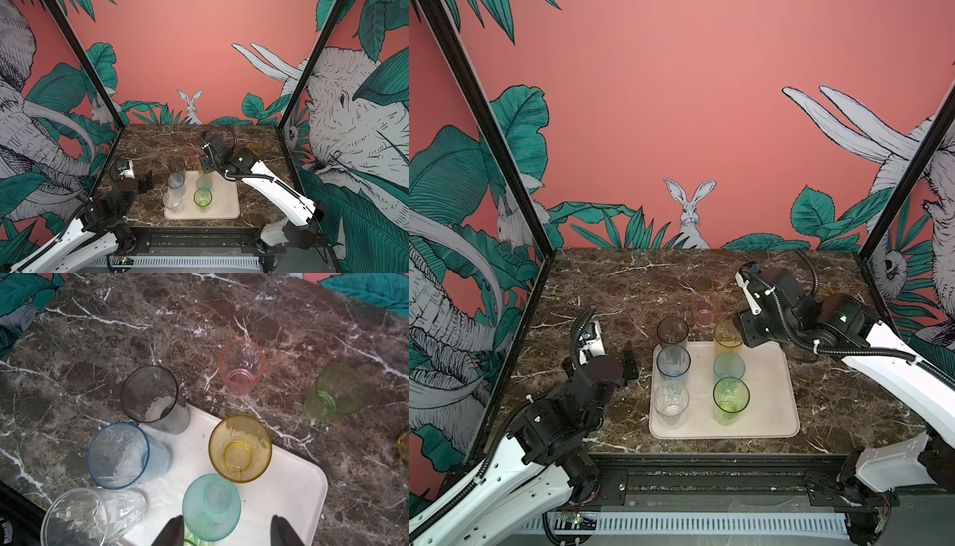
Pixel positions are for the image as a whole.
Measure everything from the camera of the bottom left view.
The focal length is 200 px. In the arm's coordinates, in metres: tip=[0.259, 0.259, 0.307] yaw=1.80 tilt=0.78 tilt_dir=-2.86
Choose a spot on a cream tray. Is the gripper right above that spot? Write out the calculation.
Cream tray: at (287, 487)
Going straight down, the gripper lands at: (230, 500)
Offset right in the image ≈ 0.105 m
Offset up in the image ≈ 0.014 m
Image right, in the arm's axes = (cos(yaw), sin(yaw)) = (cos(1.80), sin(1.80)) = (-0.227, 0.974)
Image up, in the arm's axes = (-sin(yaw), cos(yaw)) = (-0.974, -0.227)
Move = offset right × image right + offset up × image up = 0.105 × (-0.227, 0.974) + 0.014 × (-0.974, -0.227) = (-0.037, 0.099) m
Target = tip + move = (0.259, 0.259) + (-0.037, 0.099) = (0.222, 0.358) m
Length of the move = √((-0.037)² + 0.099²) = 0.106 m
Lined up (within 0.02 m)? 0.106 ≥ 0.02, so no
